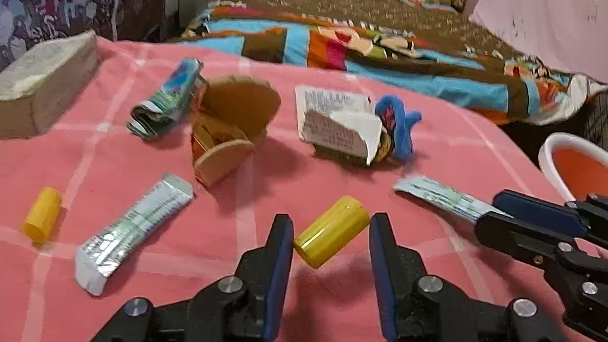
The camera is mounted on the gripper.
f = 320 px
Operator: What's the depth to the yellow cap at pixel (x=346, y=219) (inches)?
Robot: Roughly 4.6 inches.
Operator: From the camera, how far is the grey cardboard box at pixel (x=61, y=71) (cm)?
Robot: 18.3 centimetres, roughly.
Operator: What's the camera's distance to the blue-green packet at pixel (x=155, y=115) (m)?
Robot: I'd say 0.171 metres.
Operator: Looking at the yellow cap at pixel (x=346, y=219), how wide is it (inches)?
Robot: That'd be about 0.6 inches.
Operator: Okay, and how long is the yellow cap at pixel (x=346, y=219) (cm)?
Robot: I'd put the yellow cap at pixel (x=346, y=219) at 2.9 centimetres.
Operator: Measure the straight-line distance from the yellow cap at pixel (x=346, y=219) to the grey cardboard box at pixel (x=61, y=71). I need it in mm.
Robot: Around 251 millimetres.
